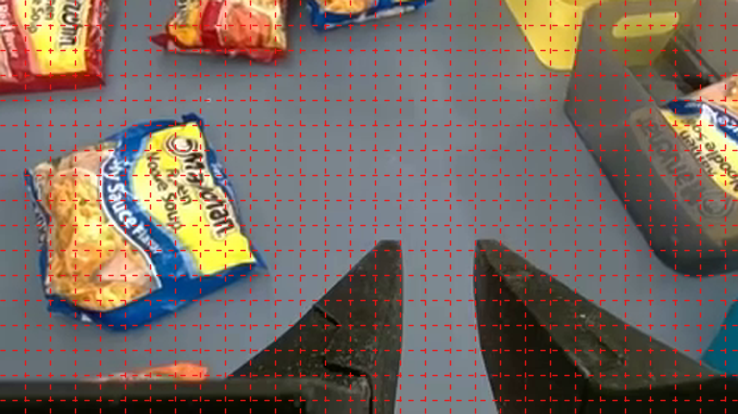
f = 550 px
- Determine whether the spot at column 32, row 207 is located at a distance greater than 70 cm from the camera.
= No
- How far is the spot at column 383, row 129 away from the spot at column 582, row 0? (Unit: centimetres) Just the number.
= 27.7
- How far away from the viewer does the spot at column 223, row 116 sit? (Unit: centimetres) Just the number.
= 41.3
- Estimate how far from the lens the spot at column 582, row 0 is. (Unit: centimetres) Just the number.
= 52.3
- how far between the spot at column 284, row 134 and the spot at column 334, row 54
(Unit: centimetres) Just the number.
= 10.6
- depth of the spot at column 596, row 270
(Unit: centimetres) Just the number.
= 33.2
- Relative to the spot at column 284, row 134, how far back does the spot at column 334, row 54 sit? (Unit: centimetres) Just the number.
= 6.4
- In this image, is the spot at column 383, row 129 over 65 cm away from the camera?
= No
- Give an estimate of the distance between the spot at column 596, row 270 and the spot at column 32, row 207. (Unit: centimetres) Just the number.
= 35.6
